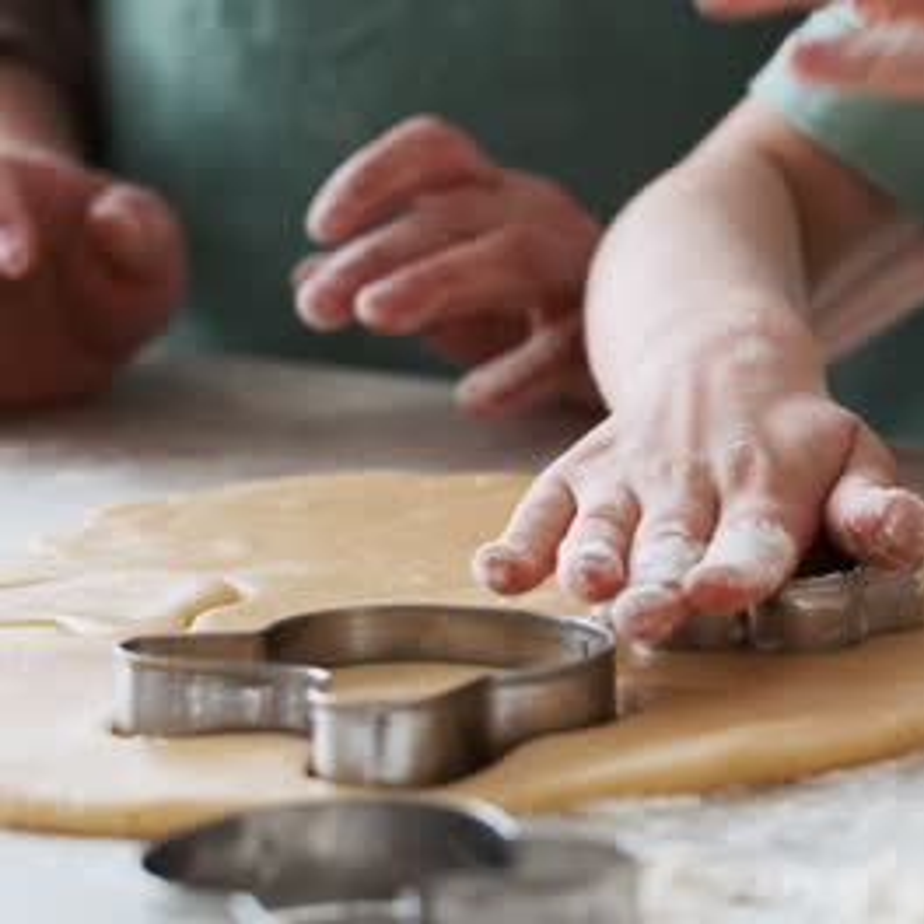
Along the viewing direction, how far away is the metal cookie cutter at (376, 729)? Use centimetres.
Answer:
52.2
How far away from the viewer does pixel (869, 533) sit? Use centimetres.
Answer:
59.7
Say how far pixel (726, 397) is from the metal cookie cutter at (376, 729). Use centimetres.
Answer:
15.2
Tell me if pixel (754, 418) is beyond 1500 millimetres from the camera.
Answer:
no
